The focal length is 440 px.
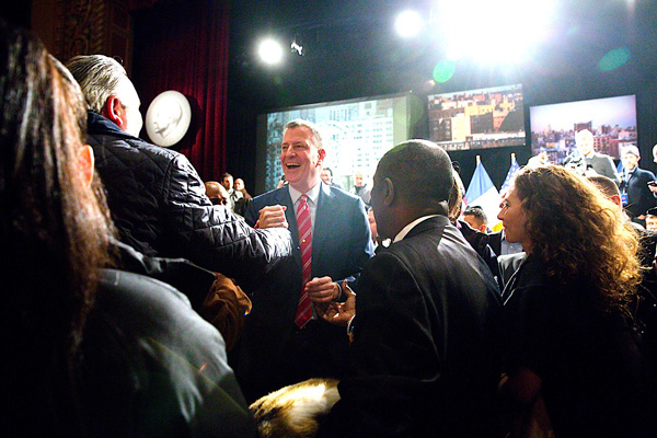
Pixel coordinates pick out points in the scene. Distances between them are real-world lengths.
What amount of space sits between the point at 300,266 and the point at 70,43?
6369 millimetres

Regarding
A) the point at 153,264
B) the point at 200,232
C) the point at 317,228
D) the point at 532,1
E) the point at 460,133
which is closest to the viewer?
the point at 153,264

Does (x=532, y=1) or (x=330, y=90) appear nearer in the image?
(x=532, y=1)

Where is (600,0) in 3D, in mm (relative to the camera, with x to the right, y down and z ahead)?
(3631, -2915, 5828)

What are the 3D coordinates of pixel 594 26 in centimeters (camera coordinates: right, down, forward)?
(369, -267, 607)

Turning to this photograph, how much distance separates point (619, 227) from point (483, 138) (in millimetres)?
5385

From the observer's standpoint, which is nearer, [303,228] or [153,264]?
[153,264]

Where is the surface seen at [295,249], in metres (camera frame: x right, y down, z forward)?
(-0.16, 0.14, 2.04)

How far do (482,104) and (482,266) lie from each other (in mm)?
5994

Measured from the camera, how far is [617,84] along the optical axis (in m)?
6.05

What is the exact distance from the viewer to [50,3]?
21.0 feet

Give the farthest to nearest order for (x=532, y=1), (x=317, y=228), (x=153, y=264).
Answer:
(x=532, y=1) → (x=317, y=228) → (x=153, y=264)

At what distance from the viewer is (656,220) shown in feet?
12.9

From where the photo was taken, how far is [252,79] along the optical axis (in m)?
7.74

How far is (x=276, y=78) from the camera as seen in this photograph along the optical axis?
305 inches

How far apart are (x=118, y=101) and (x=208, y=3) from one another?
6.56 metres

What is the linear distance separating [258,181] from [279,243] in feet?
21.5

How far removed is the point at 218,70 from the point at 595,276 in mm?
6718

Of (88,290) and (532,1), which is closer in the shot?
(88,290)

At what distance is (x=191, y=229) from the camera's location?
1149 mm

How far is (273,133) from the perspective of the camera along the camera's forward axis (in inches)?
307

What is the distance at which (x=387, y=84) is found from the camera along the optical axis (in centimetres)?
709

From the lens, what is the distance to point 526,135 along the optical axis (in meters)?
6.58
